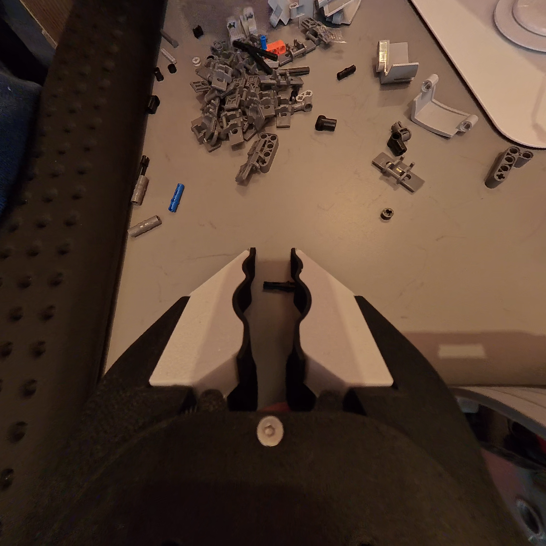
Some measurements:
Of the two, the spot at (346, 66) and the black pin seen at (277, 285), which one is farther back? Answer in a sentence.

Looking at the spot at (346, 66) and the black pin seen at (277, 285), the one further back is the spot at (346, 66).

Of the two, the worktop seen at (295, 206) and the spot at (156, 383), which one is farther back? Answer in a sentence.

Looking at the worktop seen at (295, 206) and the spot at (156, 383), the one further back is the worktop seen at (295, 206).

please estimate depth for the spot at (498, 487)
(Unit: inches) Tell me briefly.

The depth of the spot at (498, 487) is 3.0 inches.

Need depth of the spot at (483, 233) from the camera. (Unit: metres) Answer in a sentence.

Relative to the camera, the spot at (483, 233) sits at a depth of 0.150 metres.

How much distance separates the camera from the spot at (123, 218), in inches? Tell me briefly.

The spot at (123, 218) is at a depth of 7.0 inches.

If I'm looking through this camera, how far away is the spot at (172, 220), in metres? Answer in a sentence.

Relative to the camera, the spot at (172, 220) sits at a depth of 0.179 metres.

